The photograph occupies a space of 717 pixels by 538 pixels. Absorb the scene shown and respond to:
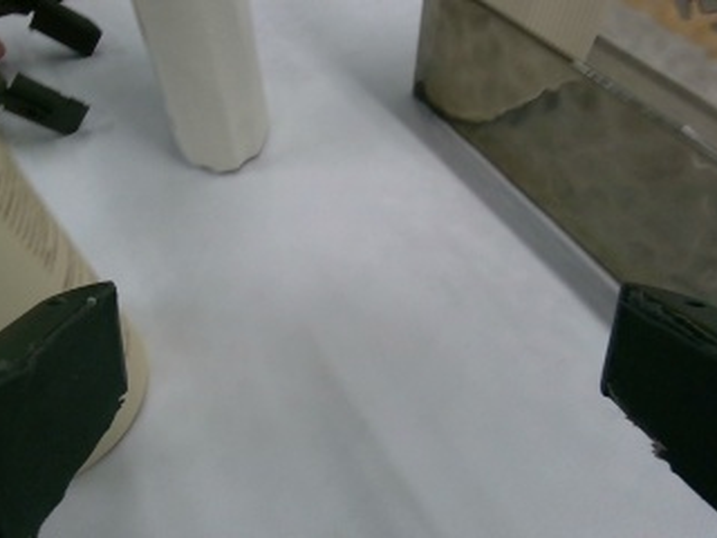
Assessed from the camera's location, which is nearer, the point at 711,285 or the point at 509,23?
the point at 711,285

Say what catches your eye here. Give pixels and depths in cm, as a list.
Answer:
- bin [632, 146]: 19.3 cm

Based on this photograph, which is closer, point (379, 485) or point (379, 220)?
point (379, 485)

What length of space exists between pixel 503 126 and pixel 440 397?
0.459ft

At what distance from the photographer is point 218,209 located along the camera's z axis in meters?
0.254

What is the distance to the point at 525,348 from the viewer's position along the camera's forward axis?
21.4 cm

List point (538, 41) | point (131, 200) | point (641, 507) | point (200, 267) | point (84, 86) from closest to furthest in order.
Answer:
1. point (641, 507)
2. point (538, 41)
3. point (200, 267)
4. point (131, 200)
5. point (84, 86)

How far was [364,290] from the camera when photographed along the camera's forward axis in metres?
0.228

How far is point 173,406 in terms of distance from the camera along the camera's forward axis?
194mm

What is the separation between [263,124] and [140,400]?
16.2cm

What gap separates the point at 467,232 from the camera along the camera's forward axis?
0.249m

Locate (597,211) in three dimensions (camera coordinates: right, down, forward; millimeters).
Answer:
(104, -25, 223)

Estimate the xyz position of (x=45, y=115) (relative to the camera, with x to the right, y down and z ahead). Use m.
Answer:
(-0.180, -0.089, 0.265)

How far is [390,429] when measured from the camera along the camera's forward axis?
19.2 centimetres

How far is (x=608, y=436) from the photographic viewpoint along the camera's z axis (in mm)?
194

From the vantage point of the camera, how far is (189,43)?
0.685ft

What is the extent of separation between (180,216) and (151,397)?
0.324 feet

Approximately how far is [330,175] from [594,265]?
0.458 ft
